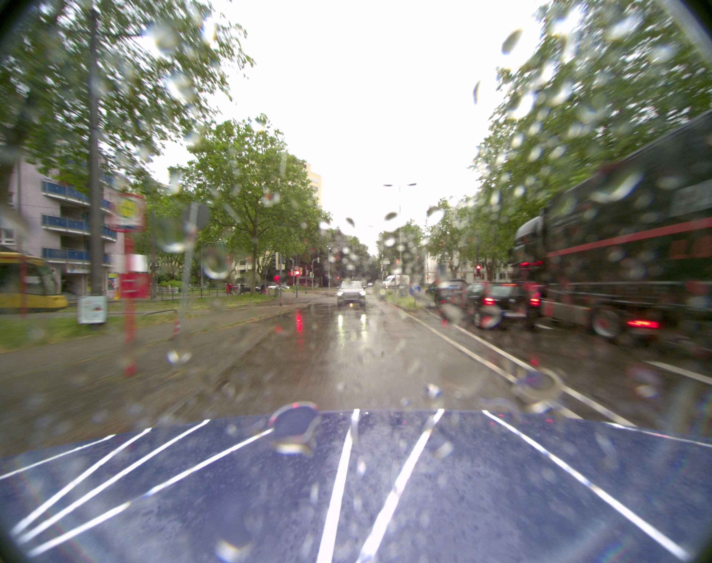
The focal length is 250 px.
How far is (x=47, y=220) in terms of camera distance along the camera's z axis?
20.5 meters

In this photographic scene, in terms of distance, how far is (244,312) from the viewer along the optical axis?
1406cm

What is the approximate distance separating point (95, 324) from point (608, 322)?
1447cm

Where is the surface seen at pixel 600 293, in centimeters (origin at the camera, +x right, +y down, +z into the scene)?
(566, 21, 583)

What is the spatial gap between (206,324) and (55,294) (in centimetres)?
918

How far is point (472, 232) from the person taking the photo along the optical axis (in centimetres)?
3991

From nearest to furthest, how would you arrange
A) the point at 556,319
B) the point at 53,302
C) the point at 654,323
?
the point at 654,323 → the point at 556,319 → the point at 53,302

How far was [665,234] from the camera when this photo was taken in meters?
4.41

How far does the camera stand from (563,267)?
7.23 m

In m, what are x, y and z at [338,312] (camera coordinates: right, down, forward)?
(-1.03, 1.51, 13.51)

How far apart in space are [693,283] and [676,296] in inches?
11.1

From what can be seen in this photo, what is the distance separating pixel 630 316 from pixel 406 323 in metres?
5.70

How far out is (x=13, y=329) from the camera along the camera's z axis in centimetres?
778

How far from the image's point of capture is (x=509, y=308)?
6.89m

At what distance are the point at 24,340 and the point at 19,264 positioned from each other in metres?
7.45

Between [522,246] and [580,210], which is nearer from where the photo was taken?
[580,210]

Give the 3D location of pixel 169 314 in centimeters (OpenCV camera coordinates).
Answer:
(-961, 155, 1278)

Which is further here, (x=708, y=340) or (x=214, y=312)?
(x=214, y=312)

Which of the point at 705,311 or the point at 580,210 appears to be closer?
the point at 705,311

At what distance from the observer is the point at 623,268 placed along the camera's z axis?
5.16 m

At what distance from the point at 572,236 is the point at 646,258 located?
2492 millimetres

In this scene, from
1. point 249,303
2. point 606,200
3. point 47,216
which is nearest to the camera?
point 606,200

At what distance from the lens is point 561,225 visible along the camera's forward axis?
23.8 feet
